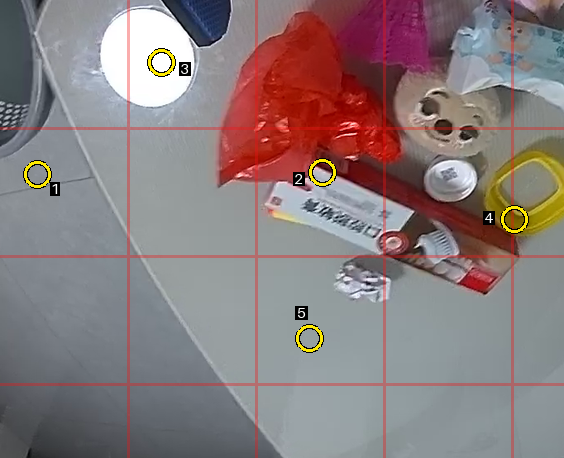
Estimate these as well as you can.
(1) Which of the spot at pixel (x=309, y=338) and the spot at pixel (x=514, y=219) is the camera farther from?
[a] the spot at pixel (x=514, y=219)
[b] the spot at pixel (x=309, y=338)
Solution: b
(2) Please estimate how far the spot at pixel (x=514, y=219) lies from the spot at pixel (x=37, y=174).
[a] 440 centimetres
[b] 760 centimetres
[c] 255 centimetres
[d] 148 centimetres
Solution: d
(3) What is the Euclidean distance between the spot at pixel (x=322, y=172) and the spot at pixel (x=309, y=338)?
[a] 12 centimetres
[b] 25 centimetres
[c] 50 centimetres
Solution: b
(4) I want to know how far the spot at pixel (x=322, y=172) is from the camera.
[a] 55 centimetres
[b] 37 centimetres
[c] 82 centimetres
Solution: b
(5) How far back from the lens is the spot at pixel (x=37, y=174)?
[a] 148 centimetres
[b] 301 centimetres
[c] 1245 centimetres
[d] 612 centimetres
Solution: a
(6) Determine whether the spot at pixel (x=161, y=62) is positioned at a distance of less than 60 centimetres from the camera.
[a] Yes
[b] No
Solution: a
